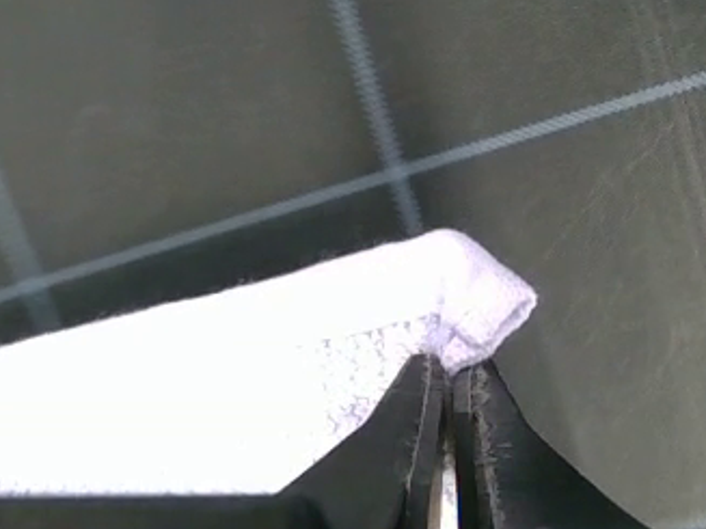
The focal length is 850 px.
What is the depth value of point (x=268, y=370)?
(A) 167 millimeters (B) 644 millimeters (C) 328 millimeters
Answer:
(A)
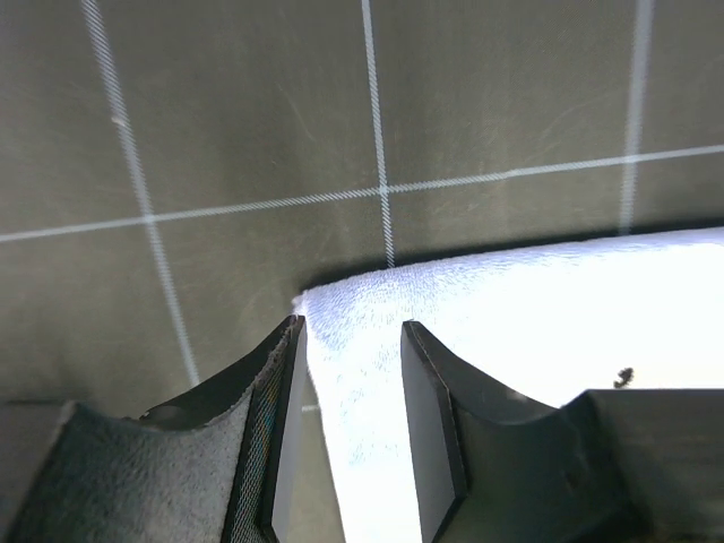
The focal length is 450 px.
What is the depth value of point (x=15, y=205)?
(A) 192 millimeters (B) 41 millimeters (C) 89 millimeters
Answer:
(A)
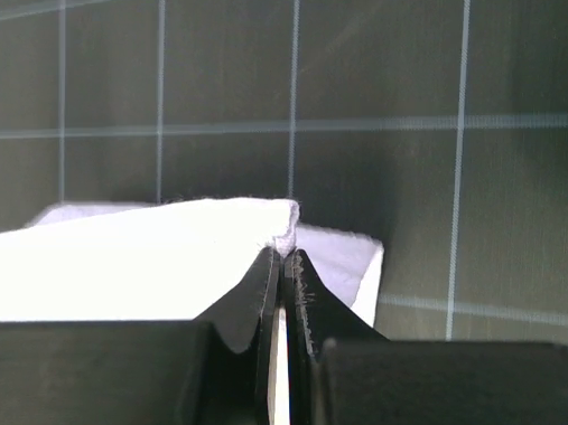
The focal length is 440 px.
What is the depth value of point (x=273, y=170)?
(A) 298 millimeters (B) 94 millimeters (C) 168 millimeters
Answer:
(A)
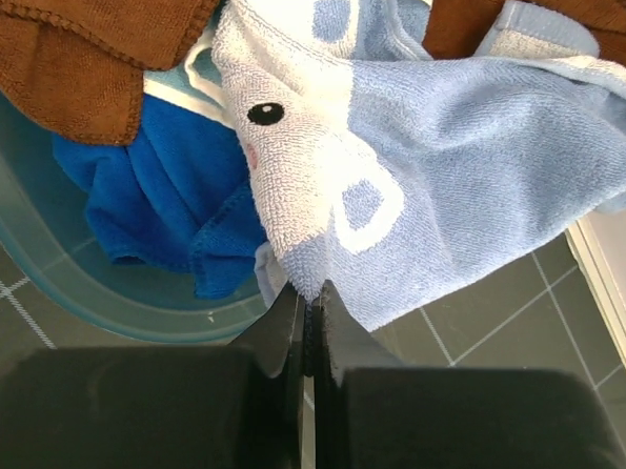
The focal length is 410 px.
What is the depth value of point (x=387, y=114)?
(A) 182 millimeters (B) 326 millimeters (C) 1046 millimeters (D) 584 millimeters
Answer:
(A)
